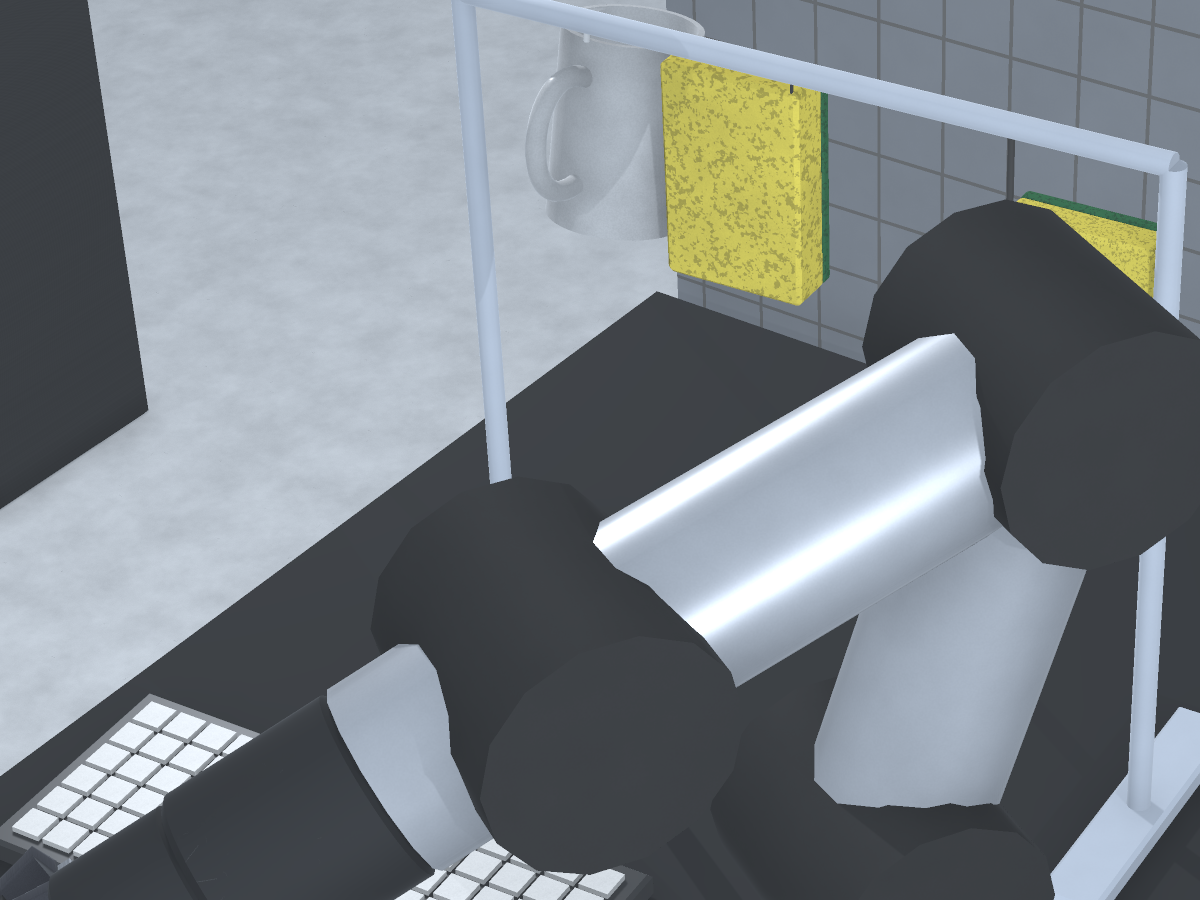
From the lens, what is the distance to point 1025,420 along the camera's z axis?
113.7 cm

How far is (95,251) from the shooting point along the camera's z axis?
3.420 metres

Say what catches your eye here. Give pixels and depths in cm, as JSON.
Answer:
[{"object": "sponge", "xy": [745, 180], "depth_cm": 152.5}]

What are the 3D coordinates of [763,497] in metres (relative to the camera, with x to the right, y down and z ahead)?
(0.056, 0.016, 1.139)

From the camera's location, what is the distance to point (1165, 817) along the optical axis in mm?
1581

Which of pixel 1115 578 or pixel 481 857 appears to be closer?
pixel 481 857

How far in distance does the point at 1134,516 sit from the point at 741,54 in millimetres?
388

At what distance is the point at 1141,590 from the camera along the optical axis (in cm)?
151.3

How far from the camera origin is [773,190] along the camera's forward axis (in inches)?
59.79

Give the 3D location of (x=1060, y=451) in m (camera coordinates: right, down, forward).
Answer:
(0.161, 0.001, 1.151)

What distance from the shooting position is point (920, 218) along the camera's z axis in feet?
6.292

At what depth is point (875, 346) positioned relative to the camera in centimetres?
122.0

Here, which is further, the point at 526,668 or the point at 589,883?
the point at 589,883

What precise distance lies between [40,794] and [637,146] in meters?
0.437

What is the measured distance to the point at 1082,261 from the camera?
1185 millimetres

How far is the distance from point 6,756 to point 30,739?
0.031 meters

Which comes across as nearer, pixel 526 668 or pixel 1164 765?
pixel 526 668

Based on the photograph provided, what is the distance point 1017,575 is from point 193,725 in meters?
0.596
